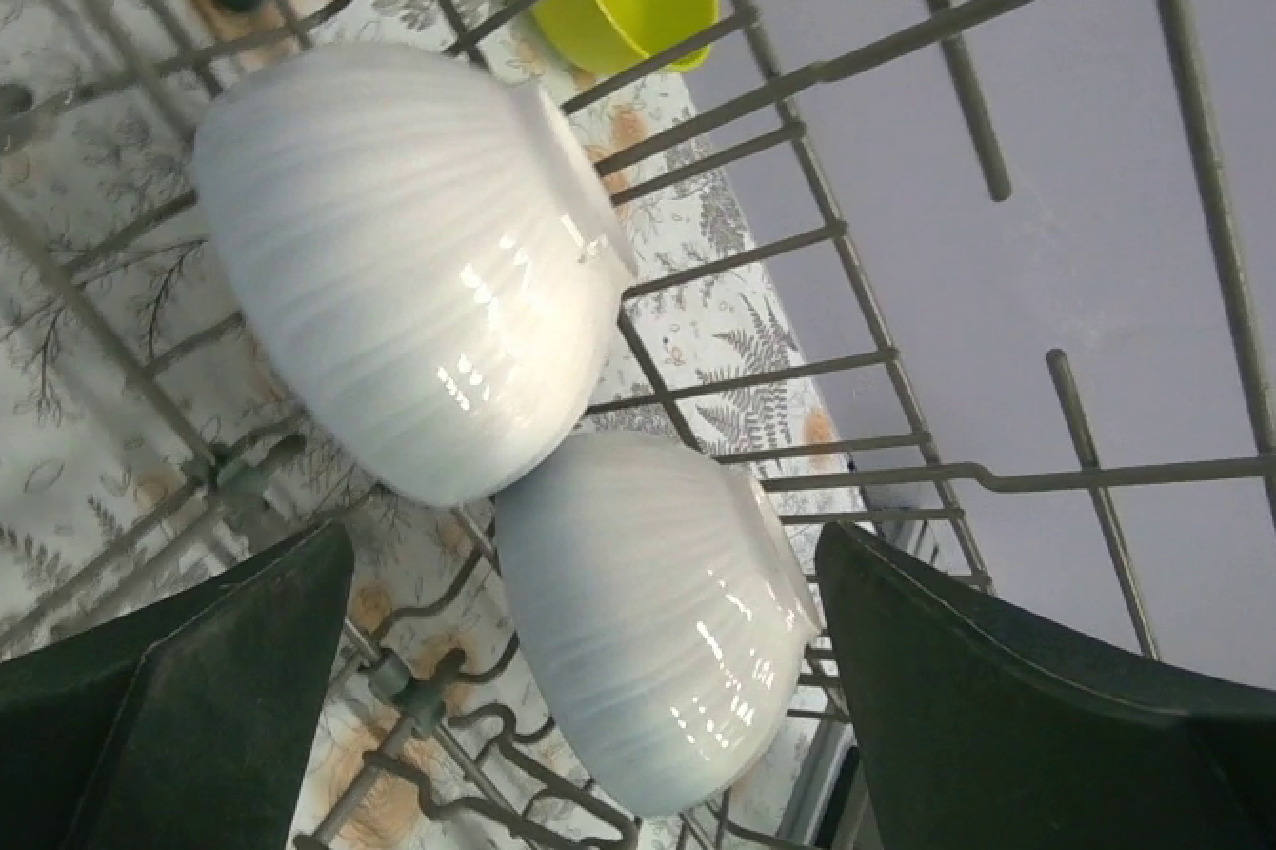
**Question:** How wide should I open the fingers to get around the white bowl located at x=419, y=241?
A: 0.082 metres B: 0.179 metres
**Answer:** A

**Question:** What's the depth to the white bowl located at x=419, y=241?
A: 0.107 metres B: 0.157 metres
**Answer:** B

